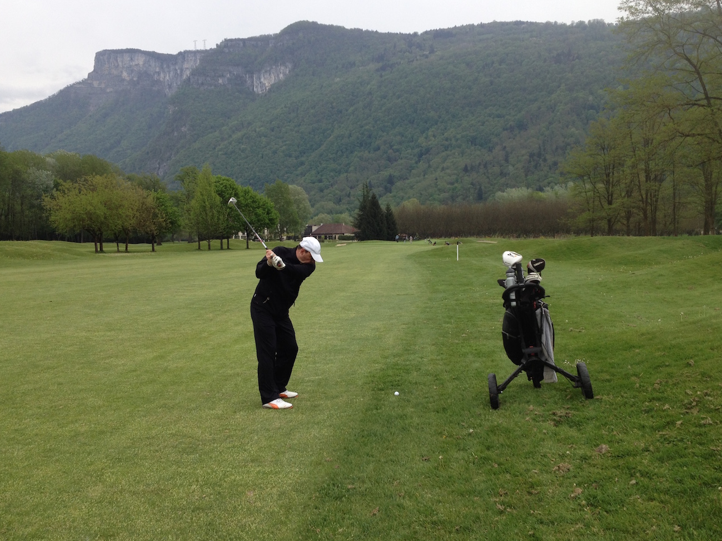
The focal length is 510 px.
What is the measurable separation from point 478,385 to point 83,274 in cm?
3022

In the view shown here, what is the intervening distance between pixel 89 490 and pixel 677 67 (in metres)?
40.6

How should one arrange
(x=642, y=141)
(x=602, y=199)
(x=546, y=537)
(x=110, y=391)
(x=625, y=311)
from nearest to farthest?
(x=546, y=537)
(x=110, y=391)
(x=625, y=311)
(x=642, y=141)
(x=602, y=199)

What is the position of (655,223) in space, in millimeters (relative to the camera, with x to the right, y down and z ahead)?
(34226, -5464, 59175)

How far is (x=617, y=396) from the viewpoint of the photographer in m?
6.88

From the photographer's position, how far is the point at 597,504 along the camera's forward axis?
4.43 meters

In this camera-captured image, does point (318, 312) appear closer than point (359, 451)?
No

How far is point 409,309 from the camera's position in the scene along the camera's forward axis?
56.9 feet

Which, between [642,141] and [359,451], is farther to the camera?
[642,141]

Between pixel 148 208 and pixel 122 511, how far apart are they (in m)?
77.3

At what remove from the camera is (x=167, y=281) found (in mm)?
26568

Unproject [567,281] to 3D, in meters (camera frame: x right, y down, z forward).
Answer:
(9.07, 0.50, 22.45)

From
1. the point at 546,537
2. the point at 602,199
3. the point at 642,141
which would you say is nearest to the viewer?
the point at 546,537

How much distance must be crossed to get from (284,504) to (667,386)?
206 inches

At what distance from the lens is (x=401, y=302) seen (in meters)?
18.8

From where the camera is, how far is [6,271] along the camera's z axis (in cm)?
3719

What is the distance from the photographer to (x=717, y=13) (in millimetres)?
29527

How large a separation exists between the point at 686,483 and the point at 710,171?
48063 millimetres

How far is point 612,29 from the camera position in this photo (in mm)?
33531

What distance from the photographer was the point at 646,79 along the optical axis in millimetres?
34451

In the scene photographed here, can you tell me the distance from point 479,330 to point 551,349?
5.88 m

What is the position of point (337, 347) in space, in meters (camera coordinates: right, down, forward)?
(-0.54, 1.75, 11.72)

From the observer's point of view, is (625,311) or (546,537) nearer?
(546,537)
